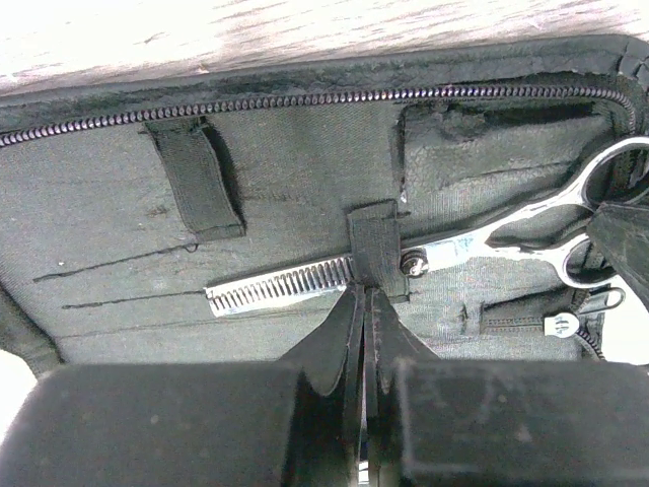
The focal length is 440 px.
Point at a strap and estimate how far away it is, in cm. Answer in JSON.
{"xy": [189, 152], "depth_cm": 11.7}
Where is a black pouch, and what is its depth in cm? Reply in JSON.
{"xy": [135, 192], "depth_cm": 12.4}
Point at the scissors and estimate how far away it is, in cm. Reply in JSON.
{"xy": [273, 289], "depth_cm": 14.8}
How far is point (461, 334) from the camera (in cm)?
16.7
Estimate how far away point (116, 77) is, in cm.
11.2
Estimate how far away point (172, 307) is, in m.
0.15
